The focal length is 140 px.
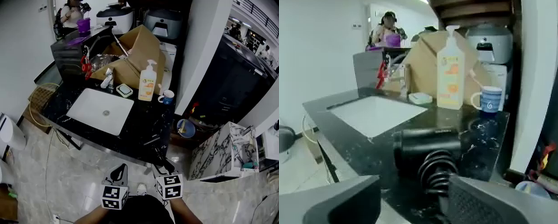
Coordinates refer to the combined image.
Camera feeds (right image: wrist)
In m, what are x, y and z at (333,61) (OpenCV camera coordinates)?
(-1.576, -0.946, 2.205)

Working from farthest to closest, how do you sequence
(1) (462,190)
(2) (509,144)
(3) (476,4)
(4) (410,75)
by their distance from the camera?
(3) (476,4), (2) (509,144), (4) (410,75), (1) (462,190)

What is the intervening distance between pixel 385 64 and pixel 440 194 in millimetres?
1007

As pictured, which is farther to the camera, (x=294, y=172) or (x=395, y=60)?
(x=294, y=172)

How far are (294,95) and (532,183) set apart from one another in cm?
311.2

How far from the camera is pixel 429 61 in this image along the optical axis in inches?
23.28

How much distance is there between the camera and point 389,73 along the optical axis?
0.901 meters

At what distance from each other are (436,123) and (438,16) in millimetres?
2557

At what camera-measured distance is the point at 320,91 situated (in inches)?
84.06

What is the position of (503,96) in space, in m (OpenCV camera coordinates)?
(0.680, -0.121, 0.998)

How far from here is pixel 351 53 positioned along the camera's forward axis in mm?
2414

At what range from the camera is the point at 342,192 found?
0.069 metres

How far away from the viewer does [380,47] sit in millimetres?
997

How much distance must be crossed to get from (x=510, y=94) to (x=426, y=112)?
50.08 inches

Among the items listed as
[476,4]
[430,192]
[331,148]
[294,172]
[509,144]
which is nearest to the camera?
[430,192]

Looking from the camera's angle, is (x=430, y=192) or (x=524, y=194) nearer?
(x=524, y=194)

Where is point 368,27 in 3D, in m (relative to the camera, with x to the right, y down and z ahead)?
(-1.065, -1.801, 2.532)

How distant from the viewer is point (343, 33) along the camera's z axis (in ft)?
7.222

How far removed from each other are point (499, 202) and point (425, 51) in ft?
1.983

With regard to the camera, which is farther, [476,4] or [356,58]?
[476,4]

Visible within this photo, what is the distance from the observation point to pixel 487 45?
1.242 meters

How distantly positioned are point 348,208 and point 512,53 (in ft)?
5.637

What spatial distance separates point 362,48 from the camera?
2570 mm
